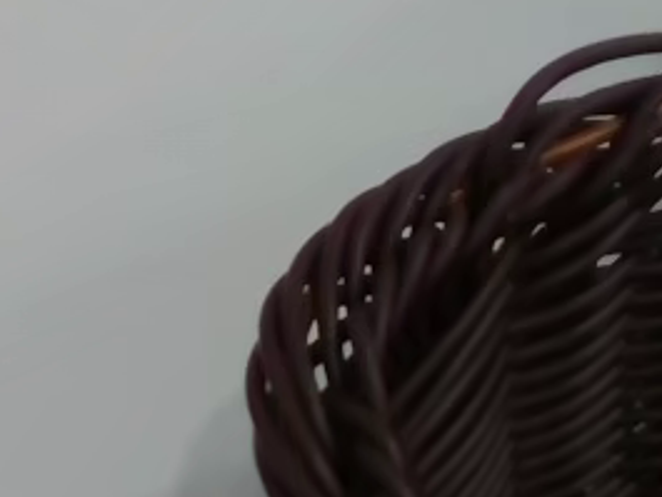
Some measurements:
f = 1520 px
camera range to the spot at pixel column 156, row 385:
35 cm
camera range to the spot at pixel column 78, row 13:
41 cm
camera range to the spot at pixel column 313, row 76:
40 cm
